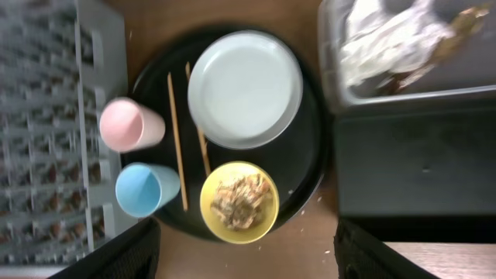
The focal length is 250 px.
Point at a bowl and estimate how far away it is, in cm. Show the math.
Location: (242, 236)
Edges: (239, 161), (239, 243)
Span in the image = 243 - 161 = 82 px
Real span: about 12.3 cm
Distance = focal length * real span / span in the image = 250 * 12.3 / 82 = 37.5 cm
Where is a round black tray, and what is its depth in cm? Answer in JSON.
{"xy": [291, 157], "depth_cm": 40.6}
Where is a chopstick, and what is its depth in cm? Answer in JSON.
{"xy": [169, 77], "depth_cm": 45.4}
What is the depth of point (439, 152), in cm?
36.1
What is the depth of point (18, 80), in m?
0.502
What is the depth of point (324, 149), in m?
0.386
